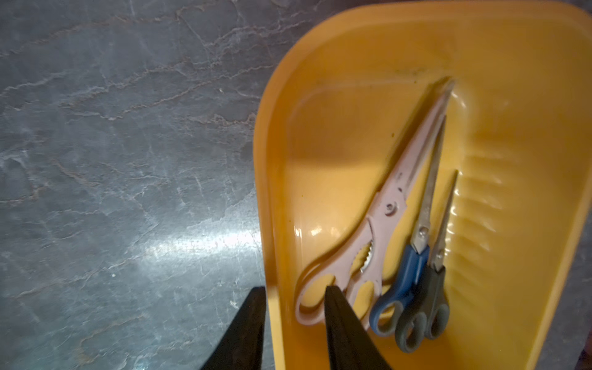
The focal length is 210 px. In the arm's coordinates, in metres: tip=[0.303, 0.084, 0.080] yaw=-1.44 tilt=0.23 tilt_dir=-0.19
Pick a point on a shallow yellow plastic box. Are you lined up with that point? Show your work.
Shallow yellow plastic box: at (350, 81)
Where the gripper would land: (287, 231)
Error right in the picture ≈ 0.042 m
Error up in the picture ≈ 0.099 m
Picture right, in the arm's axes = (cos(yaw), sin(yaw)) = (cos(-1.44), sin(-1.44)) = (0.130, -0.991)
Picture up, in the arm's axes = (-sin(yaw), cos(yaw)) = (0.991, 0.130)
Move = error right × picture right + error up × picture up = 0.042 × (0.130, -0.991) + 0.099 × (0.991, 0.130) = (0.104, -0.029) m
Goal = tip + move = (0.303, 0.084) + (0.104, -0.029) = (0.407, 0.055) m
Distance to move = √(0.104² + (-0.029)²) = 0.108 m
Lined up (within 0.02 m)? 0.108 ≥ 0.02, so no
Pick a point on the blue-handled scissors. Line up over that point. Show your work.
Blue-handled scissors: at (397, 297)
Where the gripper would land: (287, 231)
Error right in the picture ≈ 0.093 m
Error up in the picture ≈ -0.058 m
Picture right, in the arm's axes = (cos(yaw), sin(yaw)) = (cos(-1.44), sin(-1.44)) = (0.130, -0.991)
Picture up, in the arm's axes = (-sin(yaw), cos(yaw)) = (0.991, 0.130)
Move = error right × picture right + error up × picture up = 0.093 × (0.130, -0.991) + (-0.058) × (0.991, 0.130) = (-0.045, -0.100) m
Goal = tip + move = (0.303, 0.084) + (-0.045, -0.100) = (0.258, -0.016) m
Distance to move = √((-0.045)² + (-0.100)²) = 0.110 m
Lined up before moving (within 0.02 m)? 0.110 ≥ 0.02, so no
